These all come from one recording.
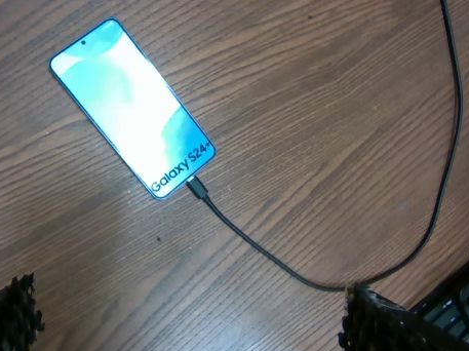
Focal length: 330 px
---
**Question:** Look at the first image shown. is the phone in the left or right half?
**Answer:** left

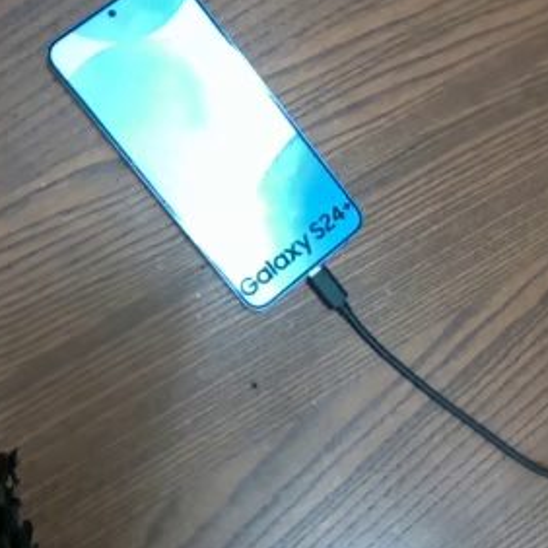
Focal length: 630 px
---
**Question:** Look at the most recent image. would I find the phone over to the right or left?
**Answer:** left

